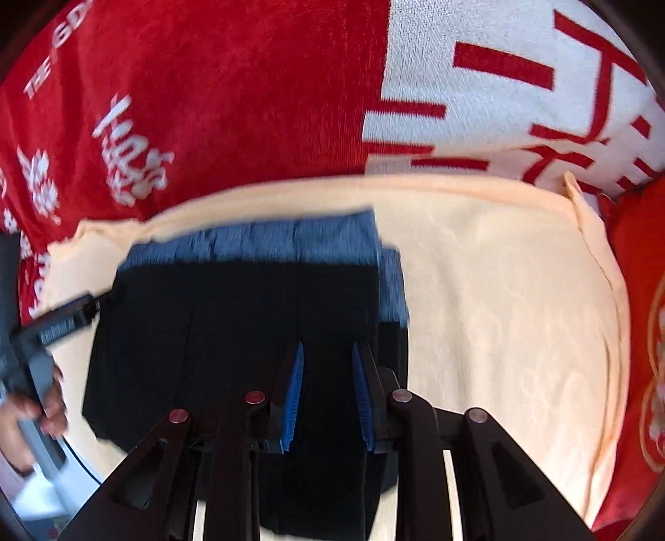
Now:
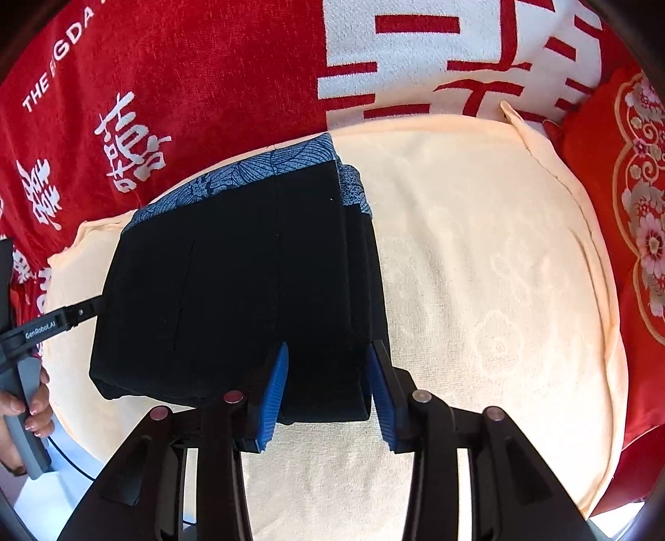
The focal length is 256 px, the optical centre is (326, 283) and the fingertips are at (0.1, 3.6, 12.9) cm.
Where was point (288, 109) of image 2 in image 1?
[322, 144]
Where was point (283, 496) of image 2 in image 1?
out of view
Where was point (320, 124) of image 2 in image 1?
[358, 166]
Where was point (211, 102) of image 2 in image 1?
[224, 123]
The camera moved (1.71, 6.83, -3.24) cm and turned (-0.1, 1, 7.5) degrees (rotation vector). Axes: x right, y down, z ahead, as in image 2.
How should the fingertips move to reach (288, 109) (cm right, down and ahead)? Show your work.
Match in image 1: (322, 144)
Lens distortion: too large to triangulate
Estimated depth ≈ 21.5 cm
Right of the camera ≈ -3.9 cm
Down from the camera ≈ -17.7 cm
Offset = (right, down, depth) - fingertips = (-3.9, -17.7, 21.5) - (0.1, 3.6, 12.9) = (-4.0, -21.3, 8.6) cm
Between the fingers? no
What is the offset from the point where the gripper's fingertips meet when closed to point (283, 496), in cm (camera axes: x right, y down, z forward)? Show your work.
Match in image 1: out of view, so can't triangulate
Estimated depth ≈ 16.3 cm
Right of the camera ≈ -3.7 cm
Down from the camera ≈ 18.5 cm
Offset = (right, down, depth) - fingertips = (-3.7, 18.5, 16.3) - (0.1, 3.6, 12.9) = (-3.8, 14.9, 3.4) cm
Between the fingers? no
